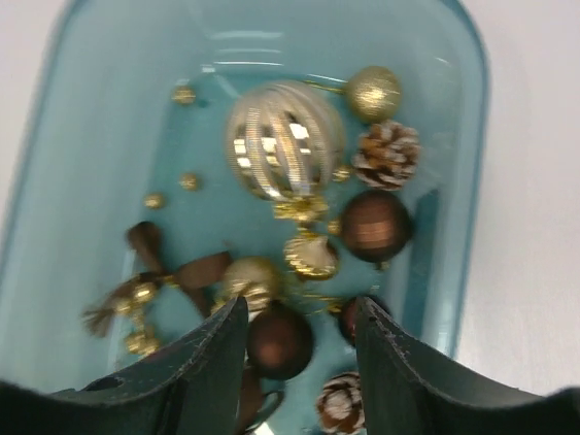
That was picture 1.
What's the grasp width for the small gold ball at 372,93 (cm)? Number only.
3.5
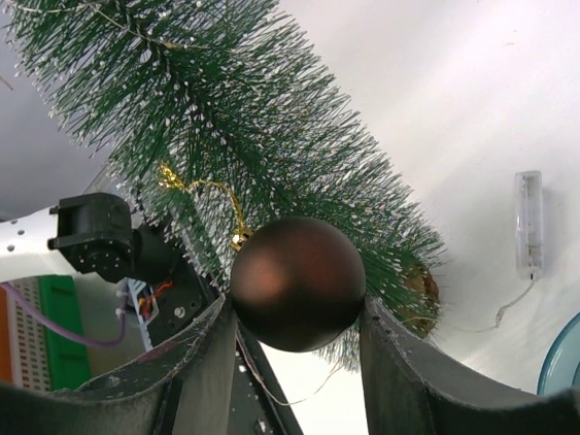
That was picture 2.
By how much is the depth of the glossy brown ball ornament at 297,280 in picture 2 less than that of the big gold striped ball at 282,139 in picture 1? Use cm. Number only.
11.6
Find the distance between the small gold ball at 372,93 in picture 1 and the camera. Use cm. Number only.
27.3
